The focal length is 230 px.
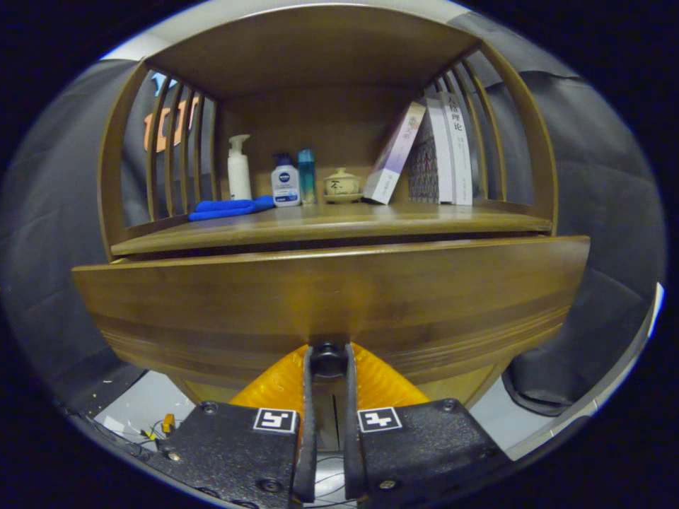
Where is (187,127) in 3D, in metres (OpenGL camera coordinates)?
(-0.304, 0.300, -0.310)

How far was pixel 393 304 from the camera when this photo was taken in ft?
0.46

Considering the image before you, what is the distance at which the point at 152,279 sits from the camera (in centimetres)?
13.1

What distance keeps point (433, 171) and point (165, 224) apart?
18.38 inches

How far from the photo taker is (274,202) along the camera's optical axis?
472 mm

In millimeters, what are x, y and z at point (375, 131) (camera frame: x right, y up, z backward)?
(88, 333, -461)

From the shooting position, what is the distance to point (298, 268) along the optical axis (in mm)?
131

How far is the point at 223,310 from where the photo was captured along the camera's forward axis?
139mm

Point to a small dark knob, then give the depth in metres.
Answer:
(329, 358), 0.124 metres

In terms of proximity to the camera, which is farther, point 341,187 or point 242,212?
point 341,187

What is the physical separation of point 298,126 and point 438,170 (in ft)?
1.11

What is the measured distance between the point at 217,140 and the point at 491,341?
66.6cm

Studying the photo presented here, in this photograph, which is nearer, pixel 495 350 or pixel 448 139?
pixel 495 350

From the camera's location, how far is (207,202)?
1.225 feet

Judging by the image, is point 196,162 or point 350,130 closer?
point 196,162

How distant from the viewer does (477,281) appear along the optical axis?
0.458ft

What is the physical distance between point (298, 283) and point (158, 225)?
0.962 ft

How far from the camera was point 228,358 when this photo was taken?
15.2 cm
